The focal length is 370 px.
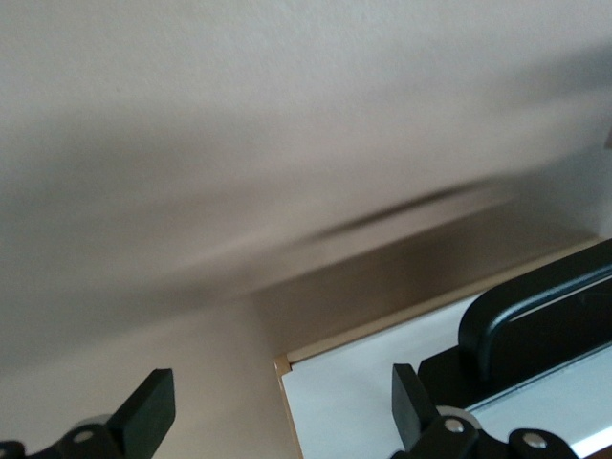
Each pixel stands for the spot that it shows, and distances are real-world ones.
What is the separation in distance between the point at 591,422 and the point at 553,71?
0.804 feet

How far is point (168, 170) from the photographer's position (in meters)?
0.234

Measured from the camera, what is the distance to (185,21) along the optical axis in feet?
0.674

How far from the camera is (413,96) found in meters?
0.260

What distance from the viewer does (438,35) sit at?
0.815 ft

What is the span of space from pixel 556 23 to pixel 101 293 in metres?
0.376

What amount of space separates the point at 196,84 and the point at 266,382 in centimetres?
24.3

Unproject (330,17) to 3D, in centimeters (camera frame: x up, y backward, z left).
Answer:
(13.2, -22.5, -1.3)

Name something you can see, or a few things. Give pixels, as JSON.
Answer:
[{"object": "handle", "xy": [535, 316]}]

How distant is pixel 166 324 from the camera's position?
0.275 meters

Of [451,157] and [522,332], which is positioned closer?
[522,332]

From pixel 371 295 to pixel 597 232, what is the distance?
0.811 ft

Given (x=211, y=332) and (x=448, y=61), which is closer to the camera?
(x=448, y=61)

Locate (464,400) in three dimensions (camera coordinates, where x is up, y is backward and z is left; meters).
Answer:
(-0.090, -0.198, -0.083)

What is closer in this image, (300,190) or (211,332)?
(300,190)

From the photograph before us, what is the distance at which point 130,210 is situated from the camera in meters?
0.236

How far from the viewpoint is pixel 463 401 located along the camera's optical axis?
0.649 feet

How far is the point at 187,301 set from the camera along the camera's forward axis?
10.72 inches
